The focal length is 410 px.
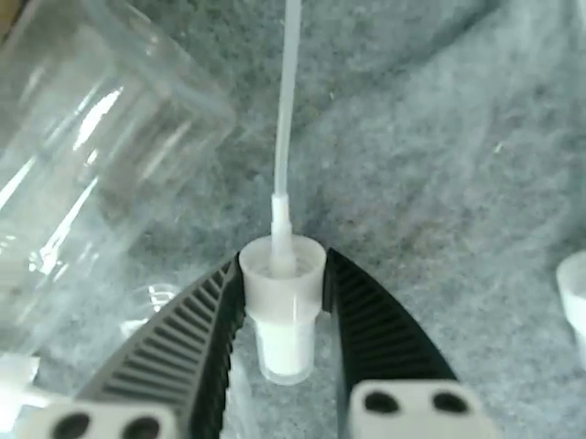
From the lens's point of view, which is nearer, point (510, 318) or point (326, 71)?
point (326, 71)

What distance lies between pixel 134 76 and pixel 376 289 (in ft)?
0.27

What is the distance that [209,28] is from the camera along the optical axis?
0.10 meters

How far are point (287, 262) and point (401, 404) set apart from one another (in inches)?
2.01

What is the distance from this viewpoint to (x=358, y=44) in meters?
0.10

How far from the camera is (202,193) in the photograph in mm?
118

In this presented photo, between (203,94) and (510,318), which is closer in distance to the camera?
(203,94)

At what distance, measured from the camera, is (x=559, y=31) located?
98 mm

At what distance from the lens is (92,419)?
0.07 metres

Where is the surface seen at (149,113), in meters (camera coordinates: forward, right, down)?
(0.108, -0.037, -0.029)

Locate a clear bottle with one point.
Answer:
[87,155]

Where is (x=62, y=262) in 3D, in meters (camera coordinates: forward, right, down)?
(0.130, -0.072, 0.012)

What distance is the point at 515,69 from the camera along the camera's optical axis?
102 millimetres

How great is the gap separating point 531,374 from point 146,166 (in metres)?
0.15

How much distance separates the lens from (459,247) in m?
0.13

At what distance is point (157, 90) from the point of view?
10.5 cm

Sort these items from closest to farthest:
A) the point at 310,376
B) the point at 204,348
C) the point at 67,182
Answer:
the point at 204,348, the point at 67,182, the point at 310,376

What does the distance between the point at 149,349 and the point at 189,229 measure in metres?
0.04
